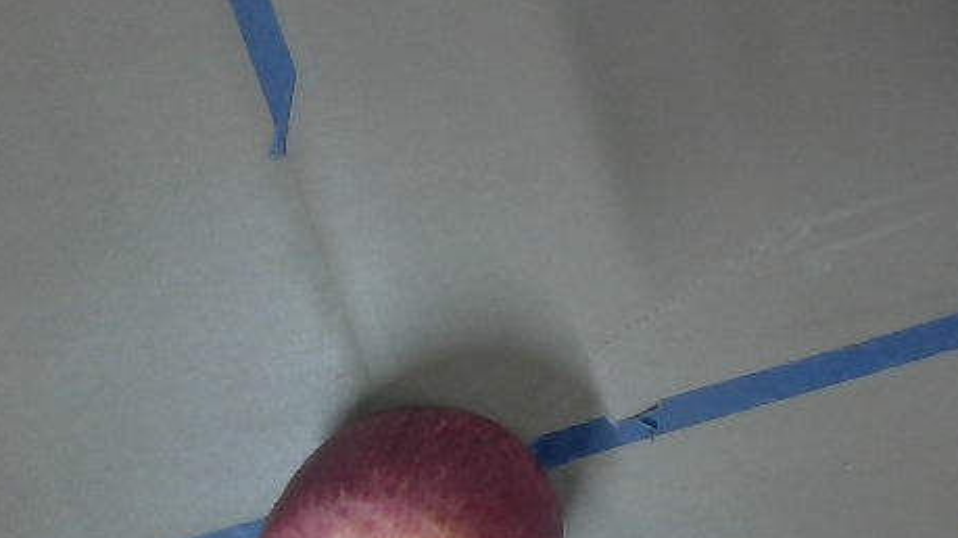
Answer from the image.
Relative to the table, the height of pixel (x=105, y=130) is 0.0 centimetres.
